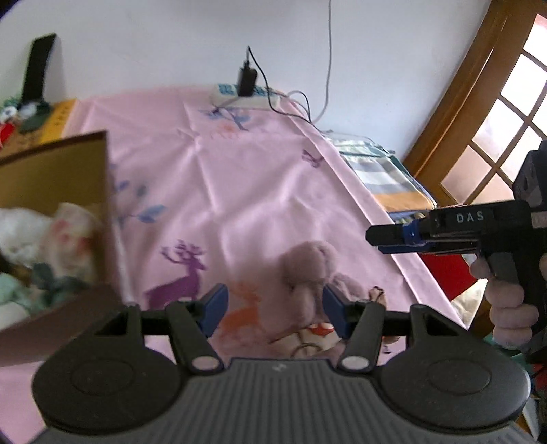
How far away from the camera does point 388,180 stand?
2.355 feet

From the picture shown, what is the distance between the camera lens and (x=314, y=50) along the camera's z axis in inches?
24.51

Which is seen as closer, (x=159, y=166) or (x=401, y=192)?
(x=159, y=166)

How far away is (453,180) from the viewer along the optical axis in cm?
123.1

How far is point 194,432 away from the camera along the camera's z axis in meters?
0.03

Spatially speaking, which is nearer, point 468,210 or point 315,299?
point 468,210

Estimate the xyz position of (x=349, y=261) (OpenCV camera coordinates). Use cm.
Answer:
(9.4, 4.8, 34.2)

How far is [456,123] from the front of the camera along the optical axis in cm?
110.7

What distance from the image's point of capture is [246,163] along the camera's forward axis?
0.42m

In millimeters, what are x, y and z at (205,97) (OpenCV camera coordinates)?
(-189, -322, 557)

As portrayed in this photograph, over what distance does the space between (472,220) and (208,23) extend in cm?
65.1

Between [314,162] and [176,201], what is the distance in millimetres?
274

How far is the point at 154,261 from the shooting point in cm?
26.0

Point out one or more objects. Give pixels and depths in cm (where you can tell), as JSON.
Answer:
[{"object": "white towel", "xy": [17, 232]}, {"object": "brown cardboard box", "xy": [102, 191]}, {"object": "patterned cloth", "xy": [68, 239], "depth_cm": 16.0}, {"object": "pink deer-print cloth", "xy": [239, 191], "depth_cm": 37.1}, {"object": "mauve plush toy", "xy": [307, 270], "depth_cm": 26.2}]

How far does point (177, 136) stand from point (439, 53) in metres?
1.15

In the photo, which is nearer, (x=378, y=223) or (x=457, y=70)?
(x=378, y=223)

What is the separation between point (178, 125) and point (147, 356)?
0.49 m

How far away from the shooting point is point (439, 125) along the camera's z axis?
1.13m
